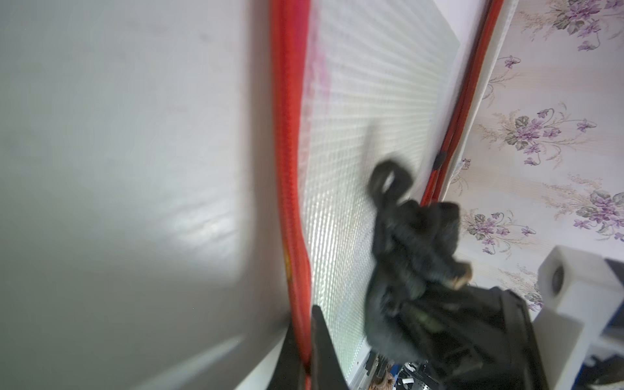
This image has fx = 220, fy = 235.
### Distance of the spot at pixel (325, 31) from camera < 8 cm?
yes

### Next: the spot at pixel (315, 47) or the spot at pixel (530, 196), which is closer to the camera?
the spot at pixel (315, 47)

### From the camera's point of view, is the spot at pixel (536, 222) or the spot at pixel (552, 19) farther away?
the spot at pixel (536, 222)

